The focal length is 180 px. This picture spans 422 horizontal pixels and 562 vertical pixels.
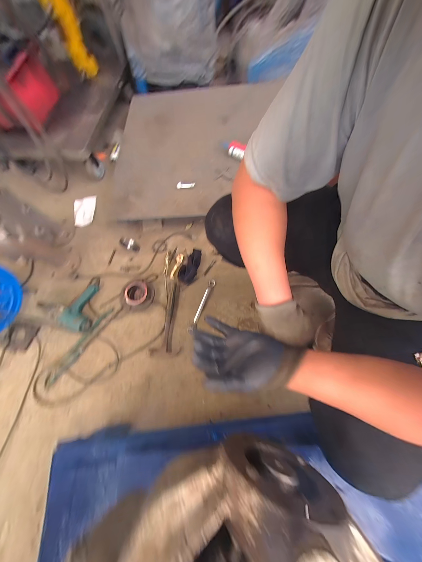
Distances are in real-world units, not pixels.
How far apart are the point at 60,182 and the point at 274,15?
1801 mm

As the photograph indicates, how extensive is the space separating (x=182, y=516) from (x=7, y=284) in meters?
0.997

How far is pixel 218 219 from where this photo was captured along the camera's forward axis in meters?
0.396

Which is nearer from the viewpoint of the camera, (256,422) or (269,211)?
(269,211)

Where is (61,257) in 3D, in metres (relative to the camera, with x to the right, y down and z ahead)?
(-0.727, -0.117, 0.882)

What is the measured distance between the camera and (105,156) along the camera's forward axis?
42.78 inches

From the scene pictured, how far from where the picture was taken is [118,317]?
2.612 ft

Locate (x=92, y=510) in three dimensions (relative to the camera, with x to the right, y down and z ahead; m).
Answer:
(-0.281, 0.544, 0.429)

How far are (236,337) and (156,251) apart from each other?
0.698 meters

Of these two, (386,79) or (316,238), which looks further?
(316,238)

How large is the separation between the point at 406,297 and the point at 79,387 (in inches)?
40.19

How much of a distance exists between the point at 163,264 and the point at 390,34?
0.850 m

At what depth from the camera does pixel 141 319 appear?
0.793 m

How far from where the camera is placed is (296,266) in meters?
0.524

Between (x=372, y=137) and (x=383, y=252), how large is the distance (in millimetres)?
152

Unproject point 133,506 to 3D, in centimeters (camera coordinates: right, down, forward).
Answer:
(-12.1, 35.2, 28.2)

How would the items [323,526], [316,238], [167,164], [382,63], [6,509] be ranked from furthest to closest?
[167,164] > [6,509] > [316,238] > [323,526] > [382,63]

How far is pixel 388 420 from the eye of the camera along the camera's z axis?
0.829 ft

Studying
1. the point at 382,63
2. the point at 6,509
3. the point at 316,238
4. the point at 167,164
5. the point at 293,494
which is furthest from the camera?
the point at 167,164

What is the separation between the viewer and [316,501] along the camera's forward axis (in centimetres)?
21.1

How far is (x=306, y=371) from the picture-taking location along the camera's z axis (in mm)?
293

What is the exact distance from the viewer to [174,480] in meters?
0.234

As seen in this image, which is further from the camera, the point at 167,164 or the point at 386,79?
the point at 167,164
